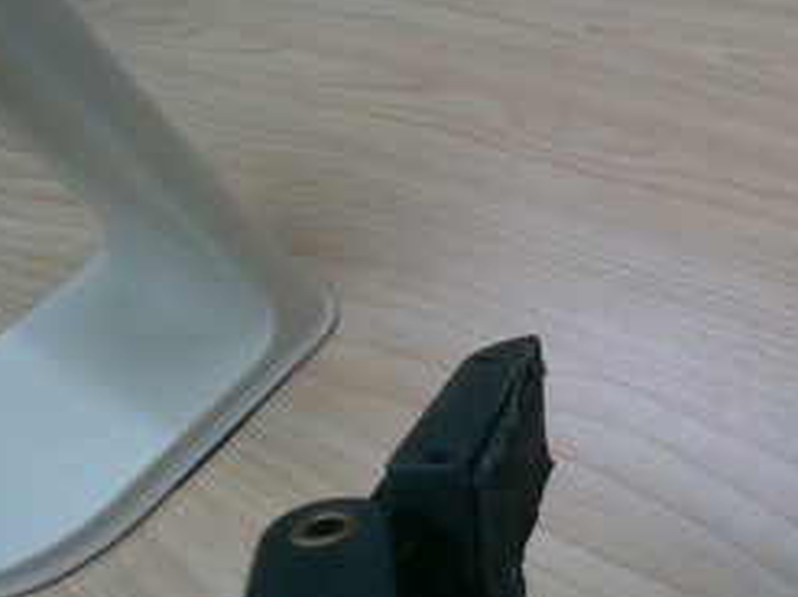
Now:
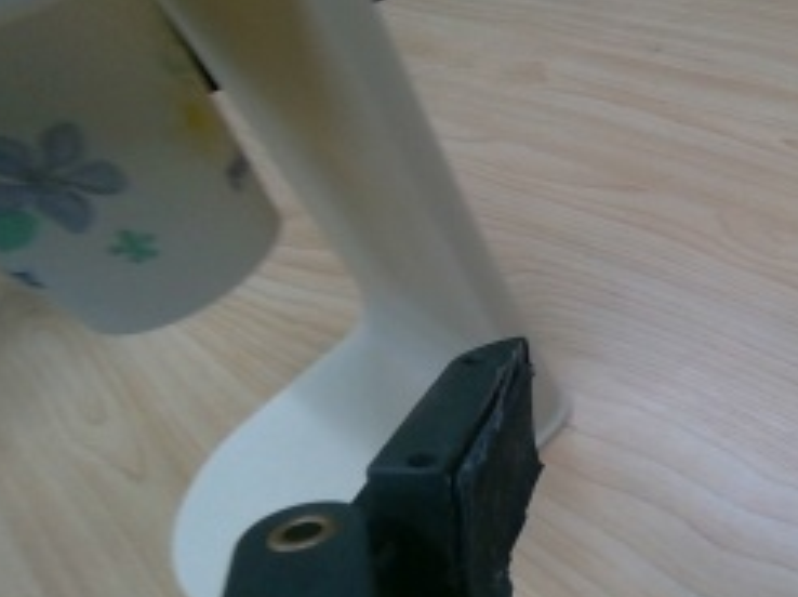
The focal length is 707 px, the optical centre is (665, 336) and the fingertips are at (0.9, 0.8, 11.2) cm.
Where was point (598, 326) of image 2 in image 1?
[373, 231]
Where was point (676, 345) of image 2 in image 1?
[453, 242]
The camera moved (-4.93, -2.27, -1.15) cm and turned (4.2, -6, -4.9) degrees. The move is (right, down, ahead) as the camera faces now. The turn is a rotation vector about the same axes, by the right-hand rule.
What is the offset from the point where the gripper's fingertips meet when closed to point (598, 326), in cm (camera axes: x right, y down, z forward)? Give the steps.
Match in image 1: (373, 231)
Lens distortion: small
Without the rotation = (373, 231) rotated by (-4.2, 6, 4.9) degrees = (466, 266)
Disparity in x = 466 − 598 = -132 px
Pixels from centre = 466 − 665 = -199 px
Depth = (focal length × move right − pixels from centre × move ahead) ÷ disparity = (707 × (-4.93) − (-199) × (-1.15)) ÷ (-132) = (-3485.51 − 228.85) ÷ (-132) = -3714.36 ÷ (-132) = 28.1 cm
Right of the camera = (x − centre x) × depth ÷ focal length = (598 − 665) × 28.1 ÷ 707 = -2.7 cm
Down from the camera = (y − centre y) × depth ÷ focal length = (326 − 336) × 28.1 ÷ 707 = -0.4 cm
Offset = (right, down, depth) − fingertips = (-2.7, -0.4, 28.1) − (0.9, 0.8, 11.2) = (-3.6, -1.2, 16.9) cm
Between the fingers? no
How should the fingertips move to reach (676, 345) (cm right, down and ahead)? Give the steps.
Match in image 1: (453, 242)
Lens distortion: small
Without the rotation = (453, 242) rotated by (-4.2, 6, 4.9) degrees = (539, 282)
Disparity in x = 539 − 676 = -137 px
Pixels from centre = 539 − 665 = -126 px
Depth = (focal length × move right − pixels from centre × move ahead) ÷ disparity = (707 × (-4.93) − (-126) × (-1.15)) ÷ (-137) = (-3485.51 − 144.9) ÷ (-137) = -3630.41 ÷ (-137) = 26.5 cm
Right of the camera = (x − centre x) × depth ÷ focal length = (676 − 665) × 26.5 ÷ 707 = 0.4 cm
Down from the camera = (y − centre y) × depth ÷ focal length = (345 − 336) × 26.5 ÷ 707 = 0.3 cm
Offset = (right, down, depth) − fingertips = (0.4, 0.3, 26.5) − (0.9, 0.8, 11.2) = (-0.5, -0.5, 15.3) cm
Between the fingers? no
